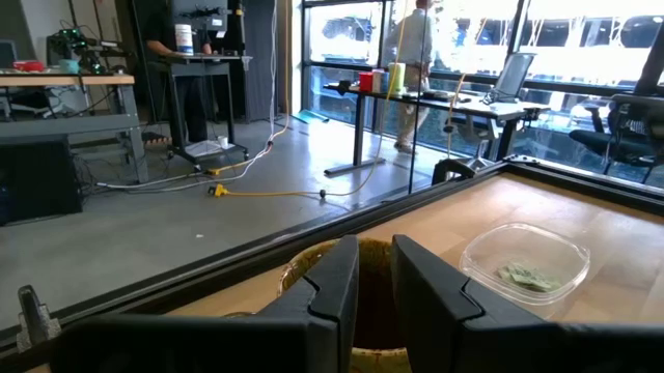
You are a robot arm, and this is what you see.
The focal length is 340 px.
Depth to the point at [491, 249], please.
0.42 m
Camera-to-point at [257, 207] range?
2.15 m
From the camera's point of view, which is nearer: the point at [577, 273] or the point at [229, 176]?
the point at [577, 273]
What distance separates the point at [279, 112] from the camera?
4.21 m
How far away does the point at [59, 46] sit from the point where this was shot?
2.02 m
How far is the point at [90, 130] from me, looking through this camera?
2.16 m
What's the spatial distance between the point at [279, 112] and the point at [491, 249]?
4.04 m
